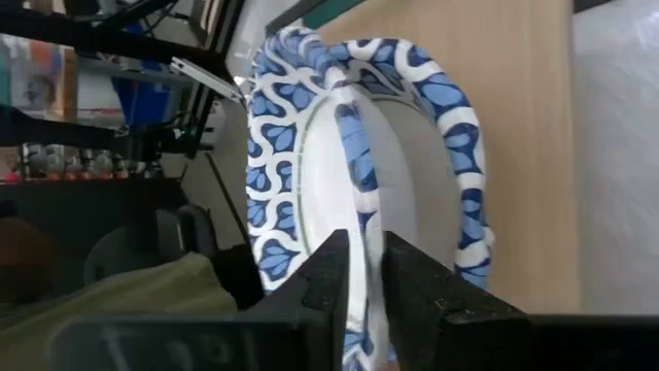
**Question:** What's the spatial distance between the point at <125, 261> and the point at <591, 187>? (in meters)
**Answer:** 1.755m

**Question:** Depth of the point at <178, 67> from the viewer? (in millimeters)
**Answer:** 688mm

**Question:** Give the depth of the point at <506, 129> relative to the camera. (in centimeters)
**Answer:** 17.5cm

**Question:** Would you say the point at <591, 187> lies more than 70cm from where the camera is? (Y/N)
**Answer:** N

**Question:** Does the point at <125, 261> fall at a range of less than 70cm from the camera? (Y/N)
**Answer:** N

